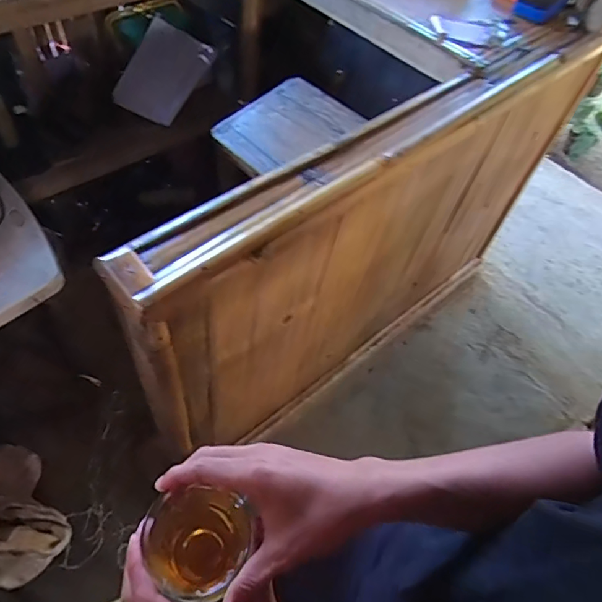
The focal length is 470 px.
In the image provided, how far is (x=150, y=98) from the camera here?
1527 millimetres

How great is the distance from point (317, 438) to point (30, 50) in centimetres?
155.4

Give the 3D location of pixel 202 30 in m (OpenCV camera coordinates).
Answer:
(-0.334, -0.913, 1.511)

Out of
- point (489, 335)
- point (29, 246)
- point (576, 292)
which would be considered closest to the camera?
point (29, 246)

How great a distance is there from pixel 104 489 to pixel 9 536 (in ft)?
1.125

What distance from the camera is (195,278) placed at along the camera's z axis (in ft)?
1.995

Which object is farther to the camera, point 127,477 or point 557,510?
point 127,477

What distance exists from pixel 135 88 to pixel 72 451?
1.176 meters

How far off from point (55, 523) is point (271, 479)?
3.510 feet

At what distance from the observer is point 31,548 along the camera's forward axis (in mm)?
1047

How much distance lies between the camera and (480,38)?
1032 millimetres

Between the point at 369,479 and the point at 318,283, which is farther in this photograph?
the point at 318,283

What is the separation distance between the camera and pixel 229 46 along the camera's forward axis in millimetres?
1511

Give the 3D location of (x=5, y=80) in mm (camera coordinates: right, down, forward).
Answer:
(-737, -548, 1090)

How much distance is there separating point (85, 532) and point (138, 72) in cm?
142.1

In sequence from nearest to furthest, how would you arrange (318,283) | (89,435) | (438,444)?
(318,283), (89,435), (438,444)

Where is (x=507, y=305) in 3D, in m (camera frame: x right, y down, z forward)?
(0.796, 0.014, 1.876)

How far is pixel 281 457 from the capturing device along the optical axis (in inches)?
14.07

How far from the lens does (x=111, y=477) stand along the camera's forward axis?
1.372 meters

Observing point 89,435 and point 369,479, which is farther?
point 89,435

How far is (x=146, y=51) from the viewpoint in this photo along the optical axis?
5.016ft

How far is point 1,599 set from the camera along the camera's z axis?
103.1 centimetres

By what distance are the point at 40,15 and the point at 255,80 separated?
0.678 m
